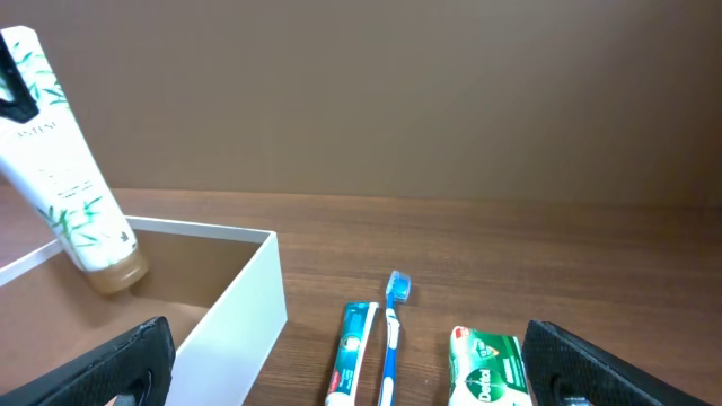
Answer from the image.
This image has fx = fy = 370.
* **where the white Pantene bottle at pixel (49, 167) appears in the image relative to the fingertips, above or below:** above
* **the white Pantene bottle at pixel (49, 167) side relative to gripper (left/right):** left
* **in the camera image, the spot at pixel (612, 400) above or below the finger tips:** below
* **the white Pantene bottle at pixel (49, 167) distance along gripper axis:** 18 centimetres
